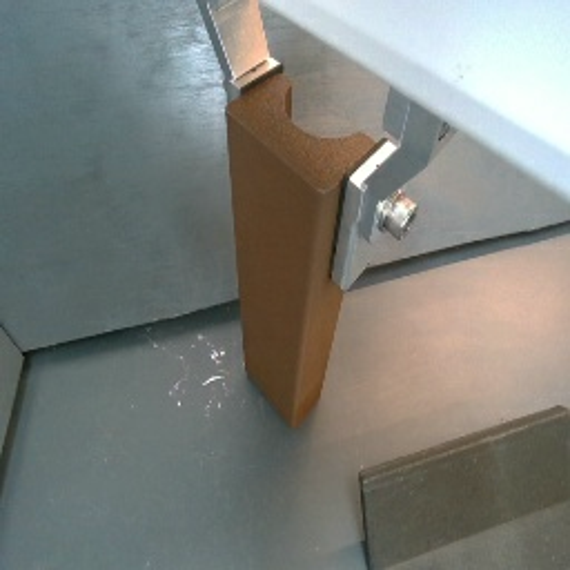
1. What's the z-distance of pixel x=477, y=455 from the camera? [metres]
0.18 metres
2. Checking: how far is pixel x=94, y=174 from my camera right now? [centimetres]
25 centimetres
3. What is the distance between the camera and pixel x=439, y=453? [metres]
0.18 metres
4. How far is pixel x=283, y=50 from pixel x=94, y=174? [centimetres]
15 centimetres
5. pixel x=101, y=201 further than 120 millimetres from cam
Yes
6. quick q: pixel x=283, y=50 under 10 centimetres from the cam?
No
